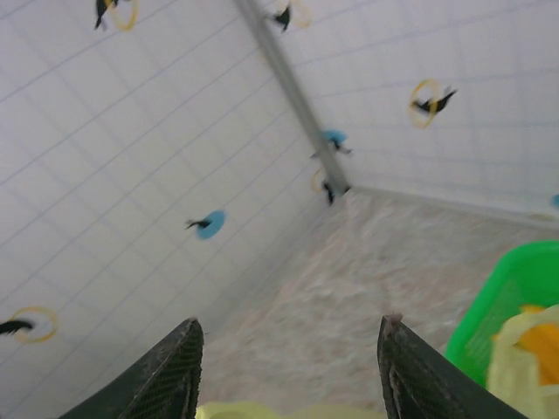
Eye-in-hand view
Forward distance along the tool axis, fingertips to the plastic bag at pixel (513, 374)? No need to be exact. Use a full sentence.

For the fingertips to be even with the plastic bag at pixel (513, 374), the arm must advance 21cm.

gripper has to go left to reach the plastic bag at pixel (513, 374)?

No.

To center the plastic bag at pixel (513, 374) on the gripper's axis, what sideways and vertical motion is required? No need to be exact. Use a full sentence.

To line the gripper up with the plastic bag at pixel (513, 374) in its own frame, it should move 27cm to the right and 28cm down.

